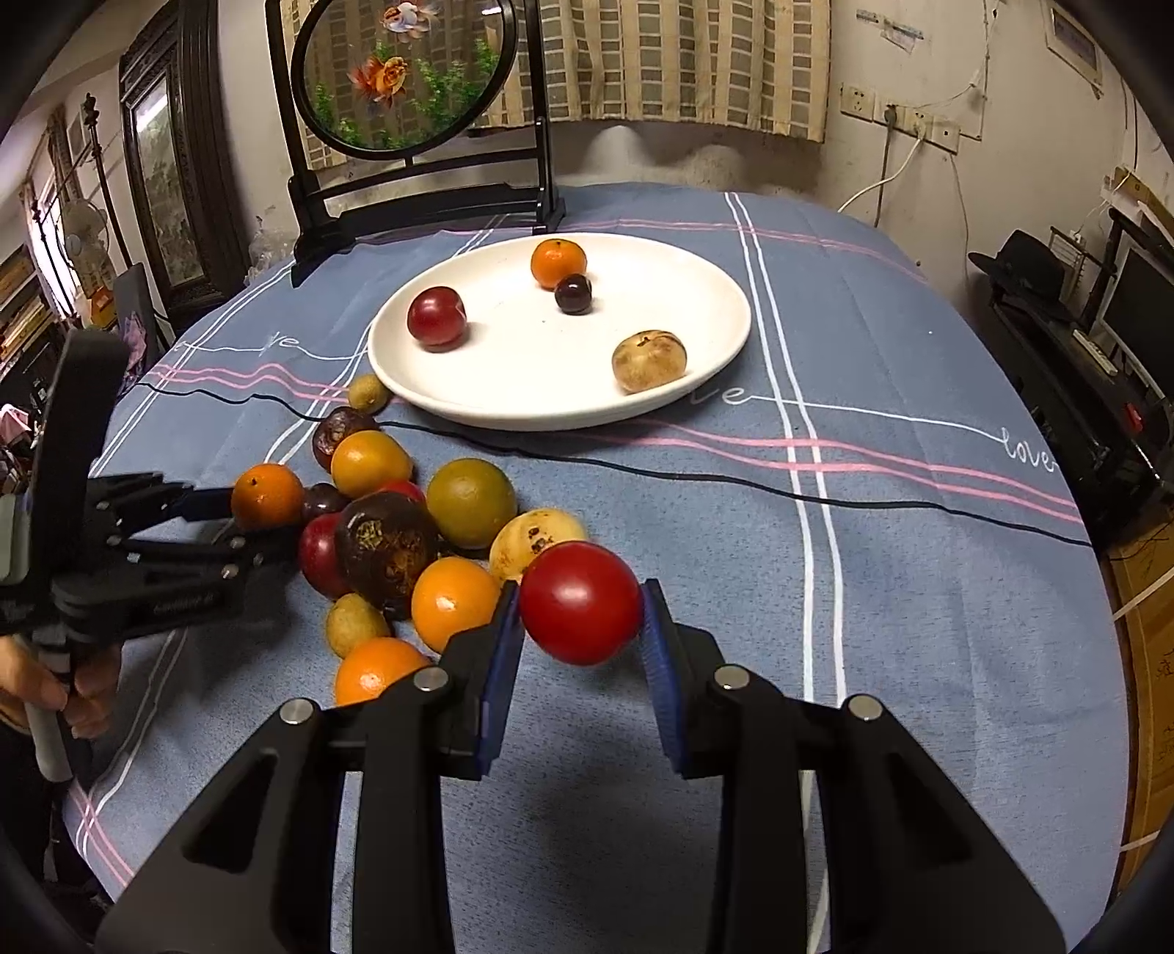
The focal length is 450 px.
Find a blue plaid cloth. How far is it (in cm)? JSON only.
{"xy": [880, 514], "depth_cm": 17.9}
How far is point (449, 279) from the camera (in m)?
0.336
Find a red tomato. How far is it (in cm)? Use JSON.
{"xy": [580, 601], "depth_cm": 10.2}
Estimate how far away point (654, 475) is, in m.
0.211
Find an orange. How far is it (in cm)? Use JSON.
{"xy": [267, 495], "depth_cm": 19.0}
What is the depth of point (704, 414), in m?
0.235
